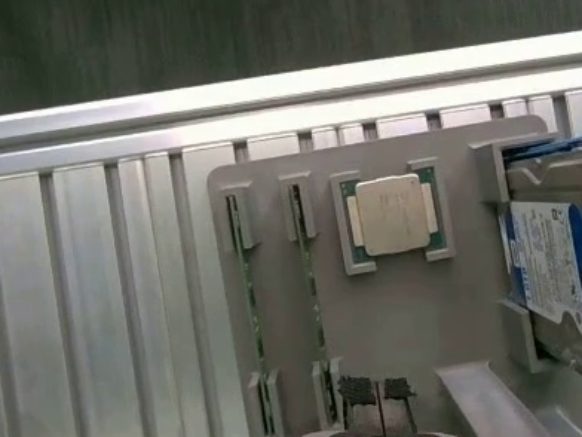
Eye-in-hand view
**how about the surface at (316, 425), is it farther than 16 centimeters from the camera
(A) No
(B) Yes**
B

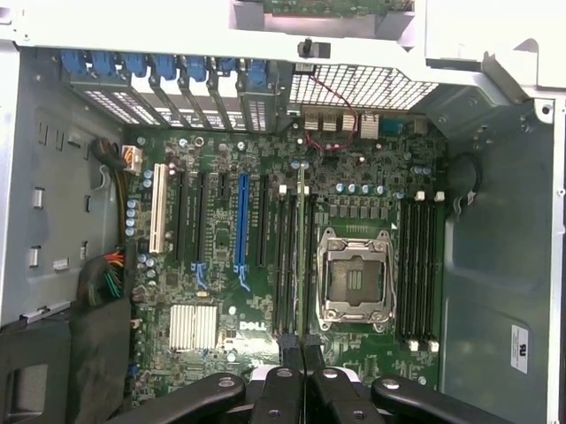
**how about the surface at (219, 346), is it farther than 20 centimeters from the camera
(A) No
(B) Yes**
B

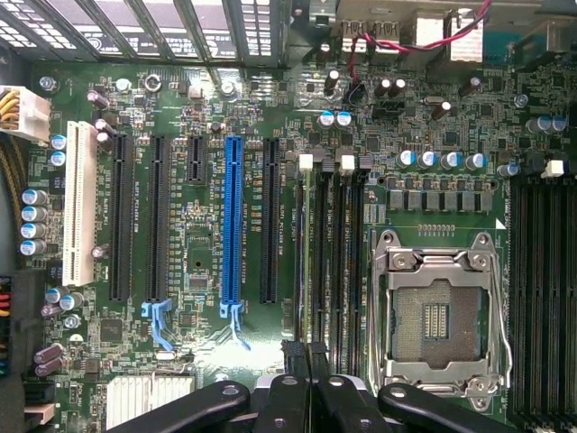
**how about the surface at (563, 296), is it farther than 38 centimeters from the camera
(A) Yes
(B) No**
B

